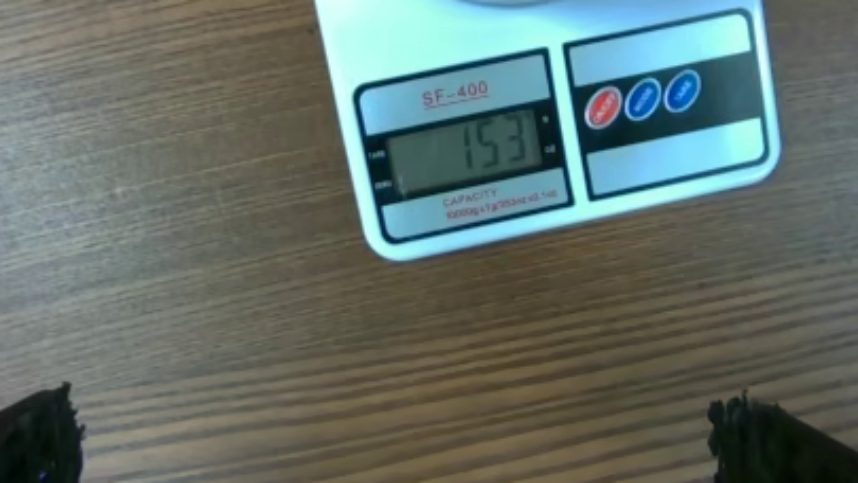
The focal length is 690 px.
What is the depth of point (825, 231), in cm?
26.2
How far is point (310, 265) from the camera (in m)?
0.251
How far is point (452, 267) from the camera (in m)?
0.254
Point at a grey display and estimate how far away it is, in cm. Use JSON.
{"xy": [486, 147], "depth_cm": 23.6}
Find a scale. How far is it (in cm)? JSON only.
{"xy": [566, 111], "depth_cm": 23.7}
